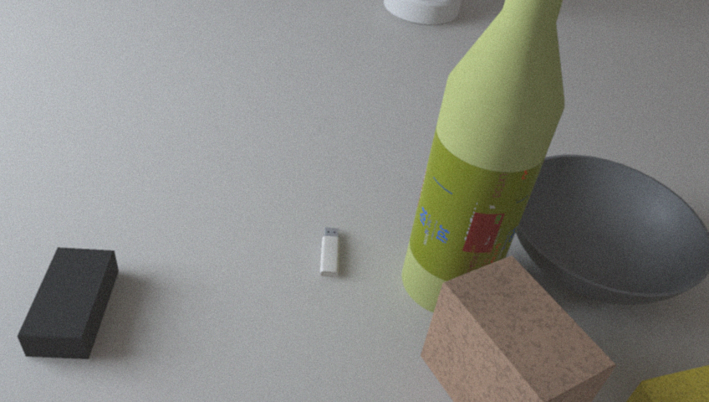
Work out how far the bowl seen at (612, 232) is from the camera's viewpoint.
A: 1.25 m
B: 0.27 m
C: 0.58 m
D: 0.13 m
C
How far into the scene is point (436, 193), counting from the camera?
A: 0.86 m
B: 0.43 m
B
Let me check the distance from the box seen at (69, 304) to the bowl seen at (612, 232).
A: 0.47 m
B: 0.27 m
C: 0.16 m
A
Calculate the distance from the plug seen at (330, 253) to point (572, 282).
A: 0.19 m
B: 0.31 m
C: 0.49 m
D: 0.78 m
A
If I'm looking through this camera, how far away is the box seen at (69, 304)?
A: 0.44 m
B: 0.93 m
A
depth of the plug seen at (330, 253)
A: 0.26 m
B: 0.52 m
B
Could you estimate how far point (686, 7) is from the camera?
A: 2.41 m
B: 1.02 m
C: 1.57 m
B
